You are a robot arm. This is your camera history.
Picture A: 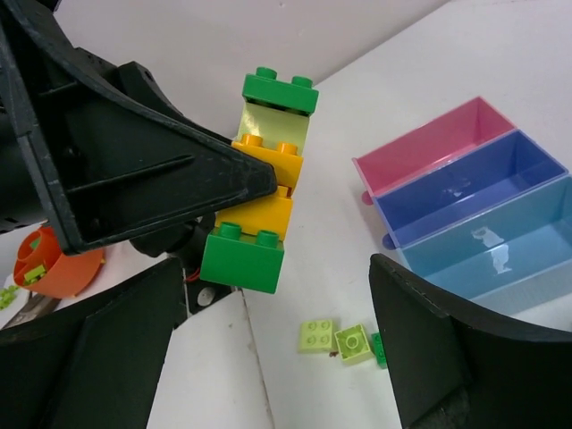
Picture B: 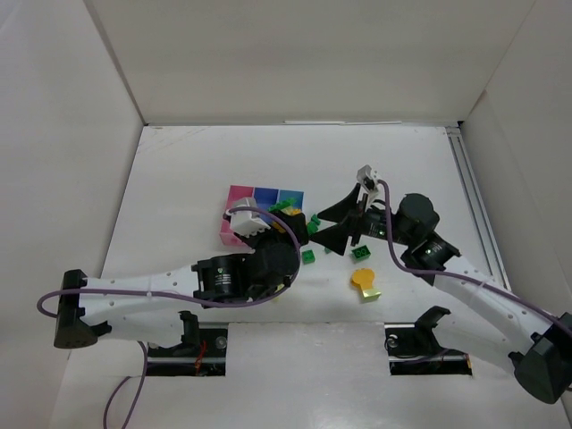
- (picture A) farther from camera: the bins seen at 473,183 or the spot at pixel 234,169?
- the bins seen at 473,183
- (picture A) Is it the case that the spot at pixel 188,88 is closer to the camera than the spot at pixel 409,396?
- nope
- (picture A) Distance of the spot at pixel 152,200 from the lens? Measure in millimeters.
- 147 mm
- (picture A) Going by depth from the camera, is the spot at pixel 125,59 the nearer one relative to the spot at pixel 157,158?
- nope
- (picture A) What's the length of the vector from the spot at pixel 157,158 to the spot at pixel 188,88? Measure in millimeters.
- 605 mm
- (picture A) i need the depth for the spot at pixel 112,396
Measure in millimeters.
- 89 mm
